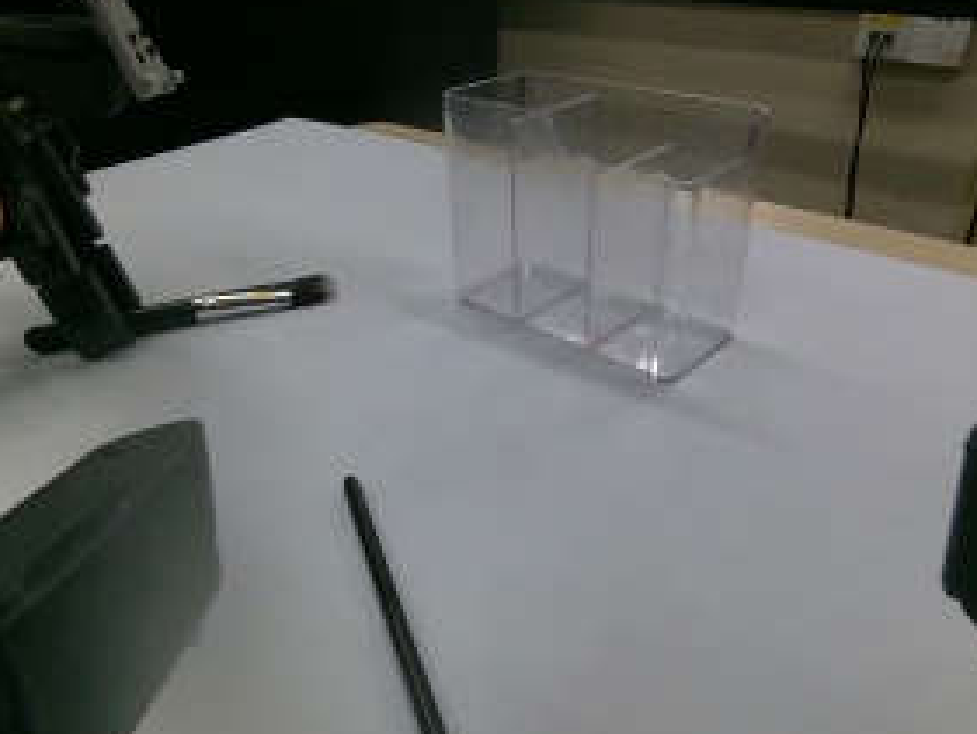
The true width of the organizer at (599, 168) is 13.1 cm.
